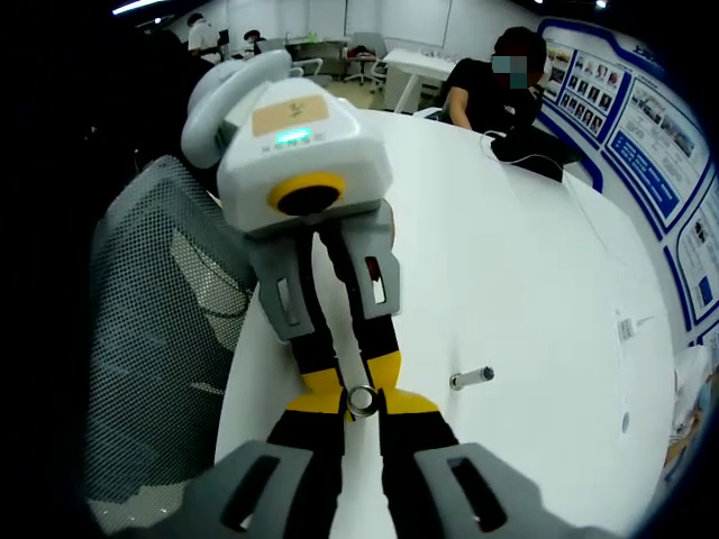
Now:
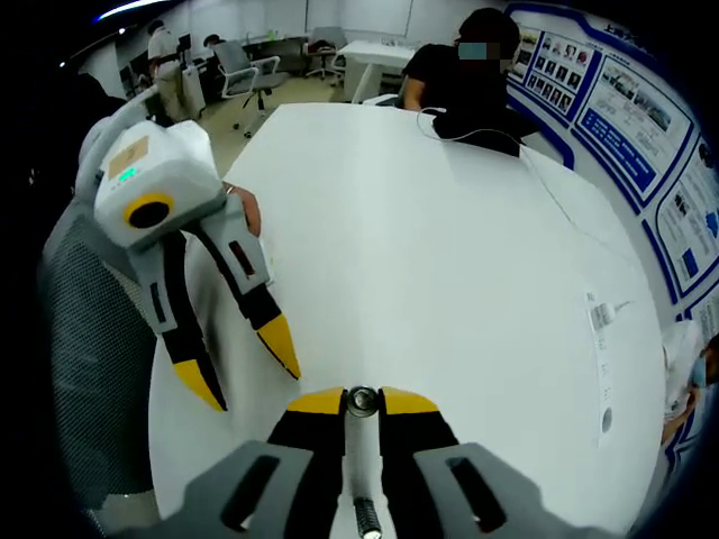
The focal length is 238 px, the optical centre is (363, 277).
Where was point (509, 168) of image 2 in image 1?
[553, 193]
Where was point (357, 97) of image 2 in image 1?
[400, 106]
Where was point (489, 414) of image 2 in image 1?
[542, 401]
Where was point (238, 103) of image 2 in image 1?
hidden
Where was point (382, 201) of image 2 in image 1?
[460, 214]
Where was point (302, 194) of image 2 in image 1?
[390, 199]
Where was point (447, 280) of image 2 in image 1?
[514, 287]
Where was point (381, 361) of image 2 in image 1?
[468, 350]
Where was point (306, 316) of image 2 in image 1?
[406, 308]
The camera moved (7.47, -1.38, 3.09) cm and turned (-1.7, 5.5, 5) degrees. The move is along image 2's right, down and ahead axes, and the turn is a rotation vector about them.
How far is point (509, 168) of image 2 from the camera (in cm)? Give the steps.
Match in image 1: (553, 193)
Lens distortion: too large to triangulate
Depth by eye ≈ 39.0 cm
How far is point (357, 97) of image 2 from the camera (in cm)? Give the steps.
Match in image 1: (400, 106)
Lens distortion: too large to triangulate
Depth by eye ≈ 140.6 cm
